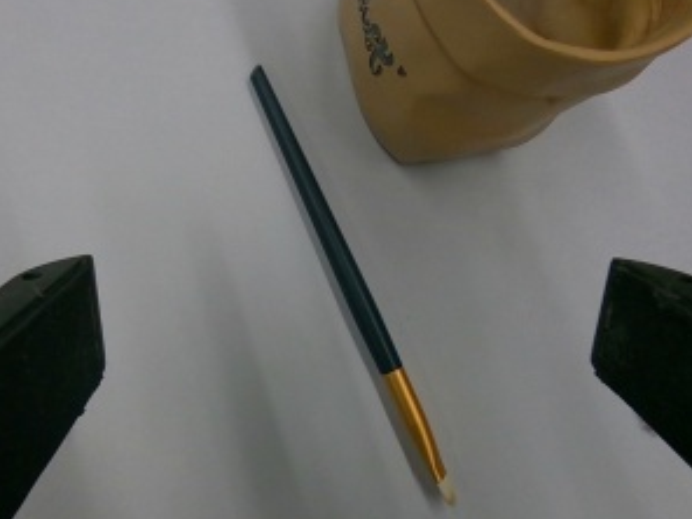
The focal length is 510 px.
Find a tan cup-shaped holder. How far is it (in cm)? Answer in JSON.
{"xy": [510, 52], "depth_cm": 10.6}
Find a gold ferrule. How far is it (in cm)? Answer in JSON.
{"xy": [414, 412], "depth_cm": 15.3}
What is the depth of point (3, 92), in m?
0.158
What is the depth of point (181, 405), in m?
0.150
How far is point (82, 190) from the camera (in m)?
0.157
